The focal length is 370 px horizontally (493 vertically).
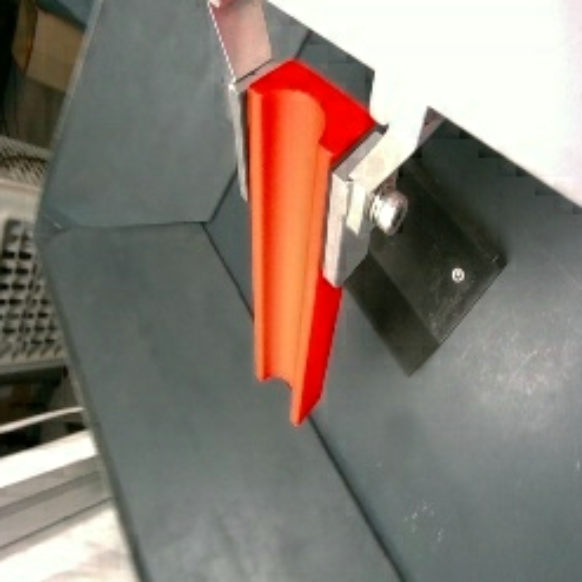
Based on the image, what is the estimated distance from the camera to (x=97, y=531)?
43.4 cm

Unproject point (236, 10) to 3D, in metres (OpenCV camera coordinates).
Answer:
(-0.018, -0.069, 0.119)

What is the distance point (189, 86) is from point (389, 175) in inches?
16.05

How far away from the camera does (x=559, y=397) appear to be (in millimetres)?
295

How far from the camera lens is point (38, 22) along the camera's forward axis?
7.273 ft

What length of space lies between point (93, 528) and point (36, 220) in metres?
0.326

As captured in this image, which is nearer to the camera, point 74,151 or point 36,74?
point 74,151

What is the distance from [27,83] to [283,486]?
356.4cm

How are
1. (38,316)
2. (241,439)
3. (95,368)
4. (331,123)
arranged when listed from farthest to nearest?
(38,316), (95,368), (241,439), (331,123)

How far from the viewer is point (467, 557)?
0.330 meters

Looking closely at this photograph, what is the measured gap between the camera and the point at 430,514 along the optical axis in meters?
0.349

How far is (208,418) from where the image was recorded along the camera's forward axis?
0.413m

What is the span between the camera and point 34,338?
47.71 inches

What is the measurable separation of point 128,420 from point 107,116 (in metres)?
0.285

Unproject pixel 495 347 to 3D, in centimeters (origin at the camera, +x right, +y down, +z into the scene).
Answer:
(17.7, 3.7, 32.0)

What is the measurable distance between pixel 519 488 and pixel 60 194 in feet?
1.930

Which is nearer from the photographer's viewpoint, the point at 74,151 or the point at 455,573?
the point at 455,573

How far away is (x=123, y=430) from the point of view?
407 mm

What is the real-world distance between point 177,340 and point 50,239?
0.759 ft

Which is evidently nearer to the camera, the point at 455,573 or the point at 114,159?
the point at 455,573

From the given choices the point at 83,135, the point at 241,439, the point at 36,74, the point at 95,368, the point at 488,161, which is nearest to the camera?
the point at 488,161

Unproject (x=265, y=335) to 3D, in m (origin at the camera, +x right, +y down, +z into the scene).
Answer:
(-0.015, 0.019, 0.210)

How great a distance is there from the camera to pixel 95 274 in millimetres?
485
